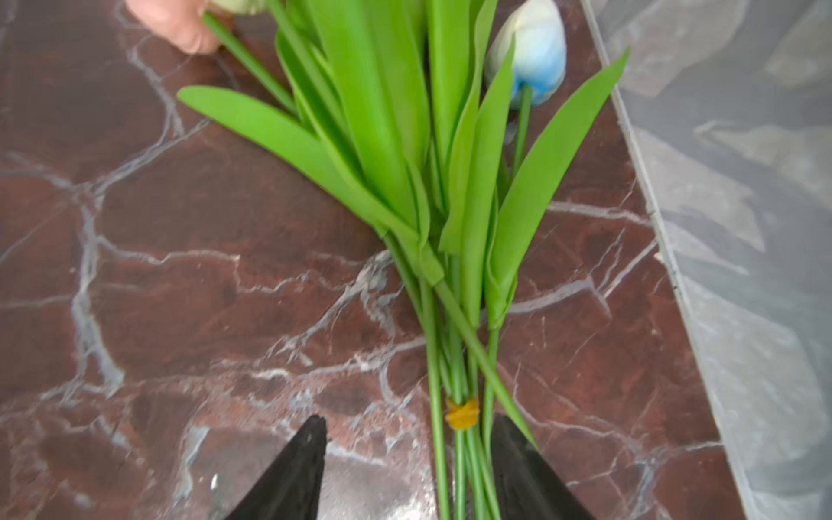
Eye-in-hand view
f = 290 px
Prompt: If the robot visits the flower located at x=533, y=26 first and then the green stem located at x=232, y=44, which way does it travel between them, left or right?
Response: Left

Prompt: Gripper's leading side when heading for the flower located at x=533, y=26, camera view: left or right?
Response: Right

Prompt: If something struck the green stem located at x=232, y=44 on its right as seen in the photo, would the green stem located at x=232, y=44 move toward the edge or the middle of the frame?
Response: The edge

